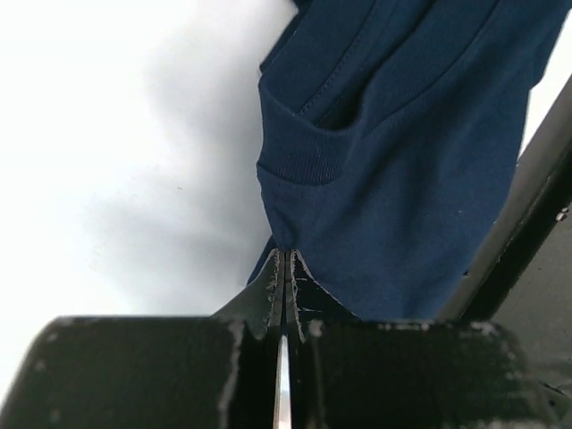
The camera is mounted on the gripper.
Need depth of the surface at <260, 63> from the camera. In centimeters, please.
~19.1 centimeters
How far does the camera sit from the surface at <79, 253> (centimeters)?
~21.9 centimeters
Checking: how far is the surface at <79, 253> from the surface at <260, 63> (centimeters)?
~16.1 centimeters
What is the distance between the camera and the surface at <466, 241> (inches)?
~8.3 inches
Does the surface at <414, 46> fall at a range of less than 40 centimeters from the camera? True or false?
true
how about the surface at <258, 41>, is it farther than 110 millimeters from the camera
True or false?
true
